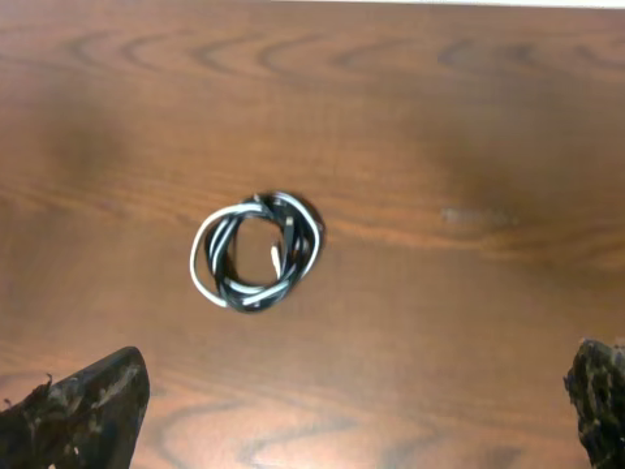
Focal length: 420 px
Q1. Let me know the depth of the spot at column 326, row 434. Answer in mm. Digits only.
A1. 408

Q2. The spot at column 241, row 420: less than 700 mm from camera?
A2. yes

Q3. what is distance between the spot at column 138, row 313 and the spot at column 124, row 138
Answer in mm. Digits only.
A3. 233

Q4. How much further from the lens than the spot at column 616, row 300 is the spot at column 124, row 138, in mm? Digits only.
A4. 175

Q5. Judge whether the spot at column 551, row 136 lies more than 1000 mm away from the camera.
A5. no

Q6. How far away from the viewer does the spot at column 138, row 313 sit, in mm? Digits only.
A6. 485

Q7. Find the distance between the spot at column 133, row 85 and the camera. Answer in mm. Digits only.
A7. 596

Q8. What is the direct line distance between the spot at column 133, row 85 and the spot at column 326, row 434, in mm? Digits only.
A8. 508

